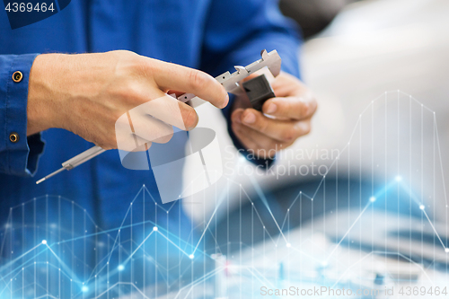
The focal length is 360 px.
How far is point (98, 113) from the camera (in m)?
0.289
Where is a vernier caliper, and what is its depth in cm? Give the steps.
Position in the image: (194, 101)
Opposite edges: (36, 181), (278, 56)
Apparent size = sqrt((278 - 36)^2 + (181 - 56)^2) = 272 px
Physical size: about 23.5 cm
Distance = focal length * physical size / apparent size = 360 * 23.5 / 272 = 31.1 cm
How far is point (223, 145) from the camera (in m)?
0.377
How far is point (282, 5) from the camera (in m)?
0.412
